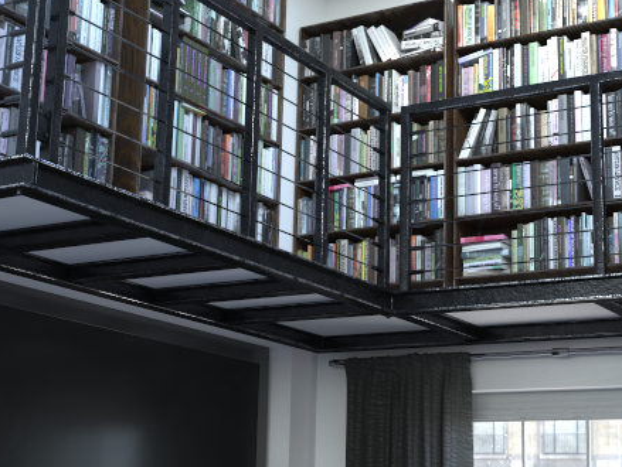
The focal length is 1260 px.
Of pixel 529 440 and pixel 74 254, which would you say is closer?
pixel 74 254

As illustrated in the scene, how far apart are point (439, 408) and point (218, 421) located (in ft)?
3.47

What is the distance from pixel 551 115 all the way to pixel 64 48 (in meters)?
2.87

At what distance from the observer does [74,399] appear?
16.8 ft

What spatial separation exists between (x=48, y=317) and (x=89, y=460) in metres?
0.63

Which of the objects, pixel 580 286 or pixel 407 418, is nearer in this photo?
pixel 580 286

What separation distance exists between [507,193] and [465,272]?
1.38 feet

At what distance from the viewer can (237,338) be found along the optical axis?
6.13 metres

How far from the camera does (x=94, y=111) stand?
4.80 metres

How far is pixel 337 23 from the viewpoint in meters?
6.64

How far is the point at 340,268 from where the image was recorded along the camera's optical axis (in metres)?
6.30

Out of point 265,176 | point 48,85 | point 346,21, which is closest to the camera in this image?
point 48,85

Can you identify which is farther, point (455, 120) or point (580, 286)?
point (455, 120)

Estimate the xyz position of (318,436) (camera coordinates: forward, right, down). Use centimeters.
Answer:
(647, 4, 105)

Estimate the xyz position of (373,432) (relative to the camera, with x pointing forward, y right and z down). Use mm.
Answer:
(6181, 306, 980)

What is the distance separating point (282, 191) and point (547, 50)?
4.92ft

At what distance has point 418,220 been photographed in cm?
611

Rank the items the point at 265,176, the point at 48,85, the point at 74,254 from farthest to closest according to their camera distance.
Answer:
the point at 265,176
the point at 74,254
the point at 48,85

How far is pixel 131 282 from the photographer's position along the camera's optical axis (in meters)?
5.18

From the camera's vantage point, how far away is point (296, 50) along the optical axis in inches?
191

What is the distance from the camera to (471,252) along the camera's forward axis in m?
5.94

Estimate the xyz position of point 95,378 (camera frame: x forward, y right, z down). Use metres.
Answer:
(5.23, -0.90, 0.61)

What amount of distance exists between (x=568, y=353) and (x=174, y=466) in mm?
1869
